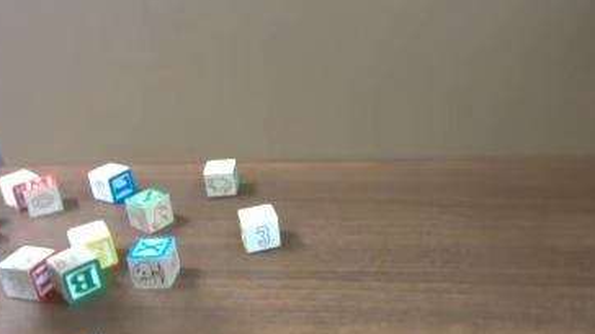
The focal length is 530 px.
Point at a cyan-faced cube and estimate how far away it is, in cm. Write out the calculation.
Position in the image: (156, 267)
Edge pixels: (128, 261), (178, 261)
Apparent span = 178 - 128 = 50 px
True span ≈ 3.8 cm
Depth = focal length × true span / apparent span = 530 × 3.8 / 50 = 40.3 cm
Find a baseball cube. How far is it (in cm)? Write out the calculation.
Position in the image: (260, 225)
Edge pixels: (256, 207), (264, 249)
Apparent span = √((264 - 256)² + (249 - 207)²) = 43 px
True span ≈ 3.7 cm
Depth = focal length × true span / apparent span = 530 × 3.7 / 43 = 45.6 cm
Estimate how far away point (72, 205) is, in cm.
55.2
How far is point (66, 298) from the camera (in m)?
0.403
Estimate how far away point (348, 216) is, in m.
0.516
